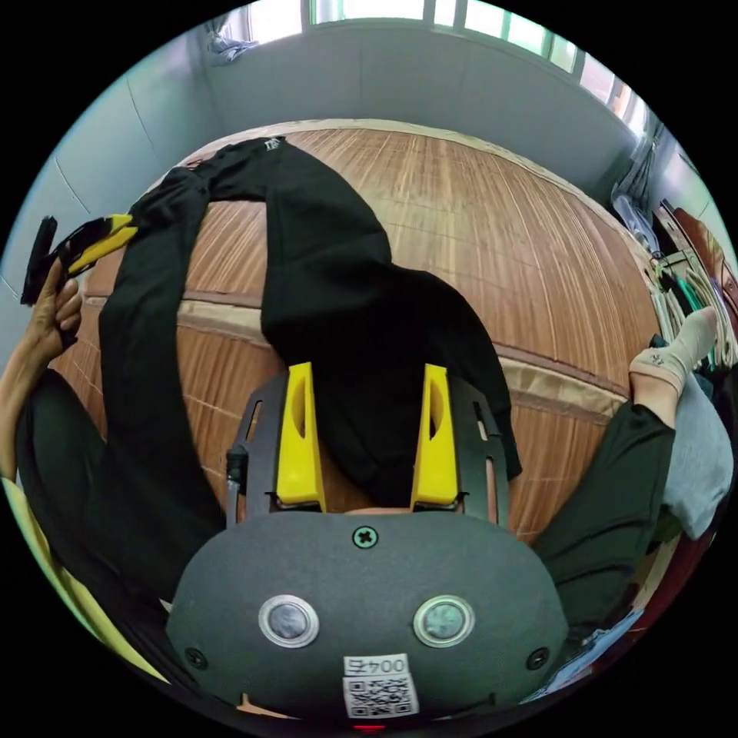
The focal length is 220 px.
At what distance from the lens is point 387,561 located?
4.3 centimetres

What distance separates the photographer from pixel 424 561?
4.2 centimetres

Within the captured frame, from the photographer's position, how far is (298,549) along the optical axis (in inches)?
1.74

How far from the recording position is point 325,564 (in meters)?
0.042

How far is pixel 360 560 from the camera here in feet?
0.141

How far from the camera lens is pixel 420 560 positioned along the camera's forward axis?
4.2 centimetres
